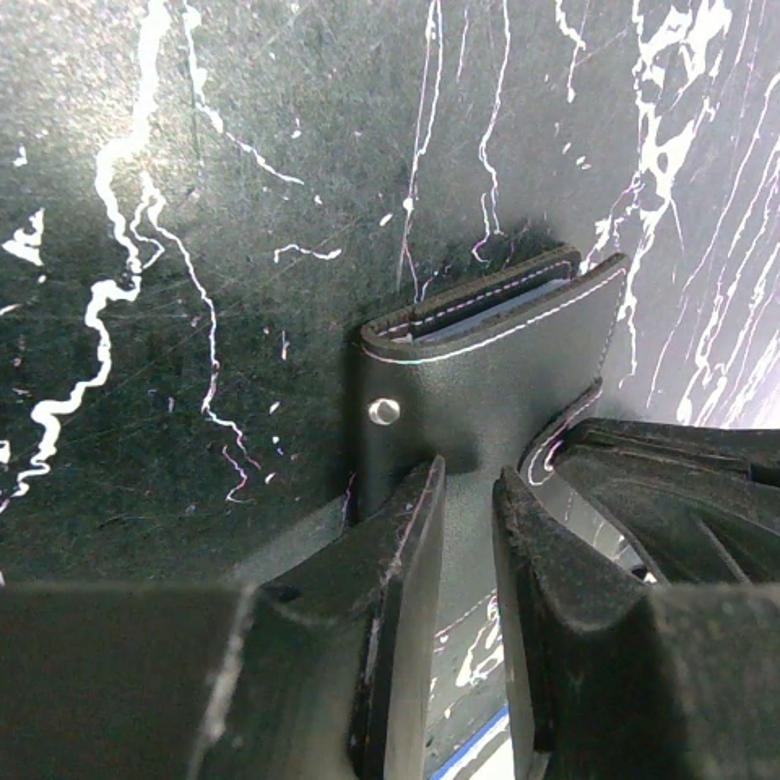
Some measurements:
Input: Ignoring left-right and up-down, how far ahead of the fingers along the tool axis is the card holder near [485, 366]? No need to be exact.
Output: That'd be 1 centimetre.
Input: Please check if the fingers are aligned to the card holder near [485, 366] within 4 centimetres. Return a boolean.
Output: True
